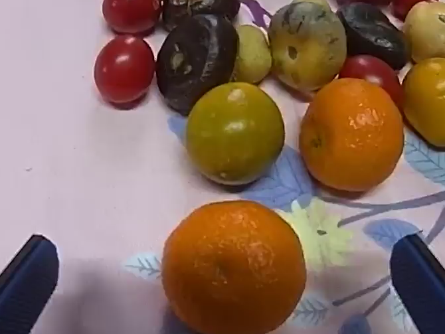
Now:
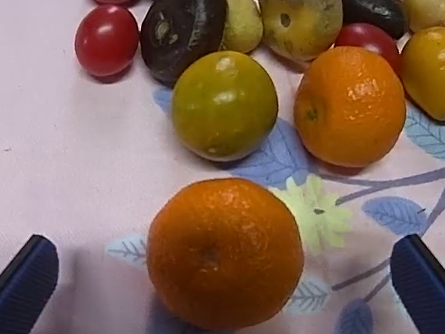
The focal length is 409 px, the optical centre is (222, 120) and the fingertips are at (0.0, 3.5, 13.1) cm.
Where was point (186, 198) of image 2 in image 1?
[199, 218]
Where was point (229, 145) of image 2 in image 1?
[239, 170]
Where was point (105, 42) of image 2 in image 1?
[122, 71]
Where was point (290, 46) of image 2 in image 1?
[297, 77]
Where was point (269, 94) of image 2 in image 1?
[276, 123]
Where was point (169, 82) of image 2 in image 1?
[183, 110]
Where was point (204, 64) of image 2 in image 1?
[217, 95]
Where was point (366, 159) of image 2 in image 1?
[367, 184]
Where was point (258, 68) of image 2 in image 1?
[266, 98]
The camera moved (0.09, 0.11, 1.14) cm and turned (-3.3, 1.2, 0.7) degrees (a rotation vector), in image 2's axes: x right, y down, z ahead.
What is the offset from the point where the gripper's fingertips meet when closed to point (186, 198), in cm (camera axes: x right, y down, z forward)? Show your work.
Same point in image 1: (199, 218)
Lens distortion: small
Without the rotation = (199, 218) rotated by (3.3, -1.2, -0.7) degrees = (192, 194)
Parallax in x = 192 - 186 = 6 px, too small to triangulate
Estimated depth ~ 11.2 cm
Right of the camera = (x - centre x) * depth / focal length = (186 - 222) * 11.2 / 409 = -1.0 cm
Down from the camera = (y - centre y) * depth / focal length = (198 - 120) * 11.2 / 409 = 2.1 cm
From the fingertips = (right, down, depth) - fingertips = (-1.0, 2.1, 11.2) - (0.0, 3.5, 13.1) = (-1.0, -1.4, -1.9) cm
Between the fingers? maybe
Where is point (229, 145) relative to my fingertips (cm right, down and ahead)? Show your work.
Same point in image 1: (239, 170)
Lens distortion: small
Without the rotation = (239, 170) rotated by (3.3, -1.2, -0.7) degrees = (231, 146)
Parallax in x = 231 - 229 = 2 px, too small to triangulate
Estimated depth ~ 13.8 cm
Right of the camera = (x - centre x) * depth / focal length = (229 - 222) * 13.8 / 409 = 0.2 cm
Down from the camera = (y - centre y) * depth / focal length = (145 - 120) * 13.8 / 409 = 0.8 cm
From the fingertips = (right, down, depth) - fingertips = (0.2, 0.8, 13.8) - (0.0, 3.5, 13.1) = (0.2, -2.7, 0.7) cm
Between the fingers? no
